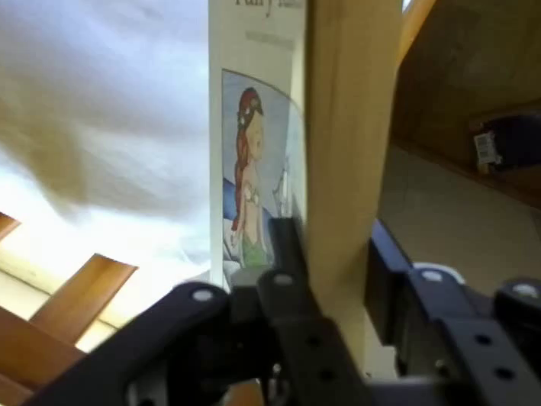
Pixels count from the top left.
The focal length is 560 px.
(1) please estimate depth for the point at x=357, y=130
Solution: 13.7cm.
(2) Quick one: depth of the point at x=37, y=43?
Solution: 30.3cm or so.
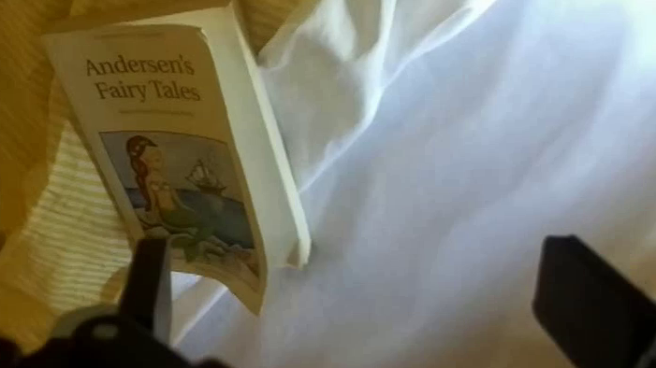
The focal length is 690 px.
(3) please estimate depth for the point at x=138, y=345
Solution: 10.9cm.
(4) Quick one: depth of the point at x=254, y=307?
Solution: 47.0cm or so.
